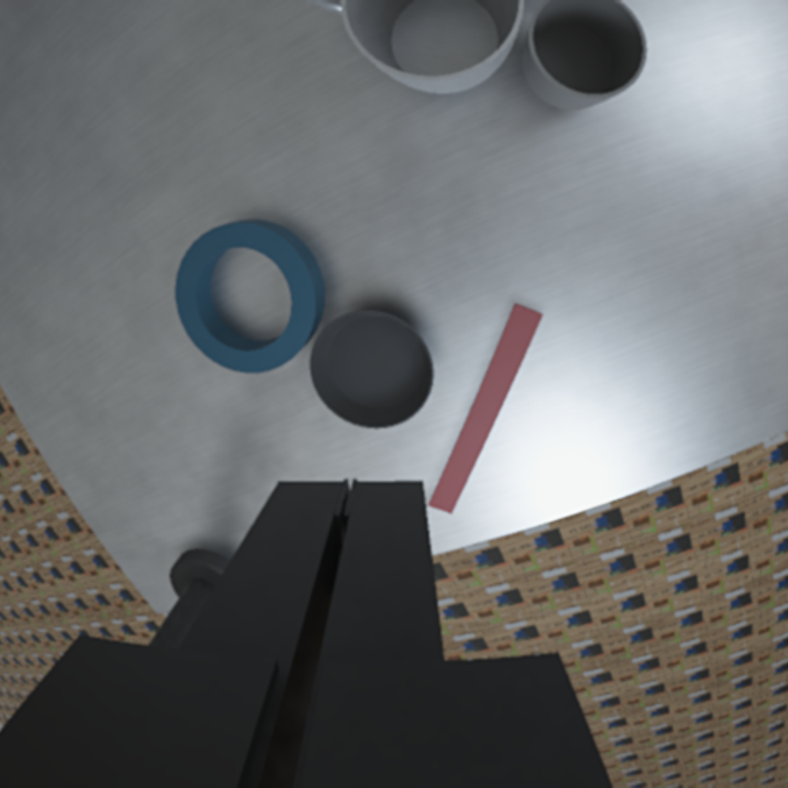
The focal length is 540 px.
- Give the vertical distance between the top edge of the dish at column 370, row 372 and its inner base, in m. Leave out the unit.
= 0.017
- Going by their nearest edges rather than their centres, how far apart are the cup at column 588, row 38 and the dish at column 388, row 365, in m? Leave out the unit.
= 0.173
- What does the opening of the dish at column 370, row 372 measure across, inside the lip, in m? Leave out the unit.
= 0.085
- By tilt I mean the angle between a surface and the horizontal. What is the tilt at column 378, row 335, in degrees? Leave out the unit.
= 0
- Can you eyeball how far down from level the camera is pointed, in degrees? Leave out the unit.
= 65
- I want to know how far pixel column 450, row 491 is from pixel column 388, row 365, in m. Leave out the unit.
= 0.117
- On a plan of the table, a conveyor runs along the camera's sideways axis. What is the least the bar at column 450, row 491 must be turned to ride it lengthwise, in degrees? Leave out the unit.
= 72
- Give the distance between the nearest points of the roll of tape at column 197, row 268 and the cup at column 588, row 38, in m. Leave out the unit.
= 0.187
